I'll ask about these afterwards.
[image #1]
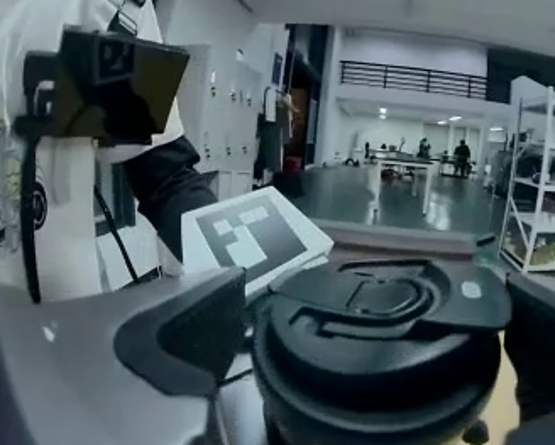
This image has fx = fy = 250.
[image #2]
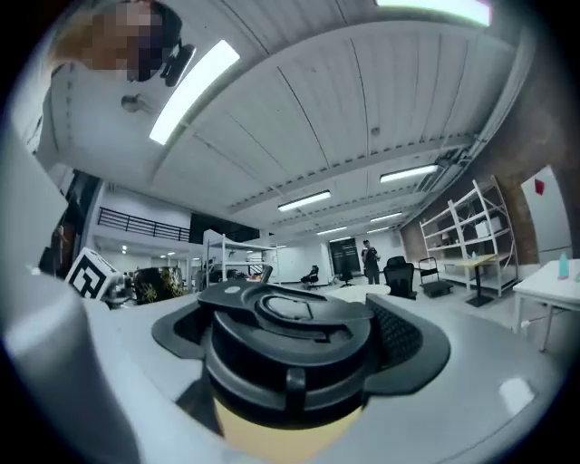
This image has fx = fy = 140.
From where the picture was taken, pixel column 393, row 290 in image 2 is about 5.5 ft away.
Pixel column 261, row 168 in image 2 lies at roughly 6.8 ft from the camera.
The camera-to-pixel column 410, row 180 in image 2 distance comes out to 8.7 ft.
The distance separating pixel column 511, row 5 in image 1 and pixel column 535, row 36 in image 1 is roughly 2.0 ft.
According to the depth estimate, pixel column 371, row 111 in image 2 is 3.9 ft from the camera.
